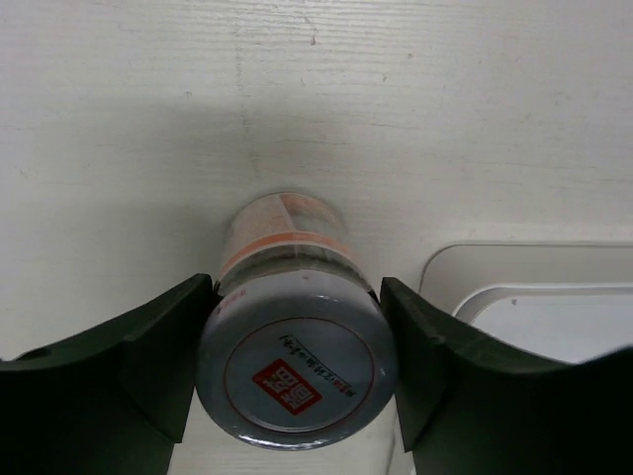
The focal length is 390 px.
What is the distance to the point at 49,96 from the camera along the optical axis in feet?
0.53

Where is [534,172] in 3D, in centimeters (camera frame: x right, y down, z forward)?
(11.4, -3.5, 19.5)

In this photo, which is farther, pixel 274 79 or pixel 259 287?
pixel 274 79

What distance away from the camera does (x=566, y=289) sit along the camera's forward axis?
17.5cm

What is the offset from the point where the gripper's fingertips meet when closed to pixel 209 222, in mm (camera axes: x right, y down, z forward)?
(-43, -26, 40)

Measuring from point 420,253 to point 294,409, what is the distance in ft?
0.40

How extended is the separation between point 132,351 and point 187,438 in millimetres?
198

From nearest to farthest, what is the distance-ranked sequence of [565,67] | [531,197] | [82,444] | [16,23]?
[82,444], [16,23], [565,67], [531,197]

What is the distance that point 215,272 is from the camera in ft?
0.66

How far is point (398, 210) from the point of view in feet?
0.64

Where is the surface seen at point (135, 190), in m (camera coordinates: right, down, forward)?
(-0.081, -0.024, 0.180)

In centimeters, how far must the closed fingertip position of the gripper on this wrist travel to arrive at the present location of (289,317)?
4.7

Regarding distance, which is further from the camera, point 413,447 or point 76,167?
point 76,167

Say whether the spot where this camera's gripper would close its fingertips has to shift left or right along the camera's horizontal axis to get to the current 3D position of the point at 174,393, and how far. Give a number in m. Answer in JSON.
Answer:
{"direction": "left", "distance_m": 0.032}

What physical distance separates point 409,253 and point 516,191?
0.06 m

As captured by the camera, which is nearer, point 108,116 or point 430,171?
point 108,116

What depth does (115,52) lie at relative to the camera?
157mm

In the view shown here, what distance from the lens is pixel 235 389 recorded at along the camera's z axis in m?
0.11

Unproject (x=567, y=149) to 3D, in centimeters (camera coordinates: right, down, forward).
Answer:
(12.9, -4.6, 19.2)

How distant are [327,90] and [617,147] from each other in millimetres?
150

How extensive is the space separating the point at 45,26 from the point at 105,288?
119mm

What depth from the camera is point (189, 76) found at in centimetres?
16.3

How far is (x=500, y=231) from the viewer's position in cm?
20.7

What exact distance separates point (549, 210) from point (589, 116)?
48mm

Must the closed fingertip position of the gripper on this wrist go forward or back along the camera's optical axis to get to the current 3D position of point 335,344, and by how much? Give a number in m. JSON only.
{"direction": "back", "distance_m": 0.043}

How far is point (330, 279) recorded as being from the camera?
10.9cm

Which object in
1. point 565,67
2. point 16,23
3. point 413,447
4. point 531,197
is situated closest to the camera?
point 413,447
